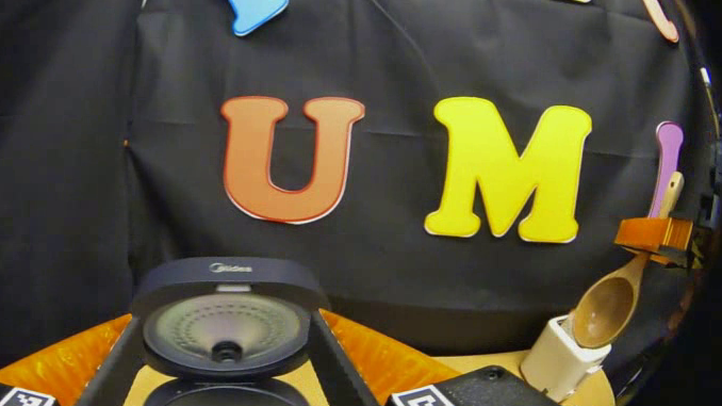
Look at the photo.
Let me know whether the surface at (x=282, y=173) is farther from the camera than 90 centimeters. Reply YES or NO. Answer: NO
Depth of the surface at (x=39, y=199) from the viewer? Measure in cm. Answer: 51.8 centimeters
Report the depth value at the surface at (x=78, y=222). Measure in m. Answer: 0.612 meters
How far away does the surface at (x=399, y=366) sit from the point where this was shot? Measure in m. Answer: 0.115 meters
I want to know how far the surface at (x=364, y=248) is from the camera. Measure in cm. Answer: 65.6 centimeters
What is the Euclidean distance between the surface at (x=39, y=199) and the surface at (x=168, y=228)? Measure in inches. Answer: 13.6 inches
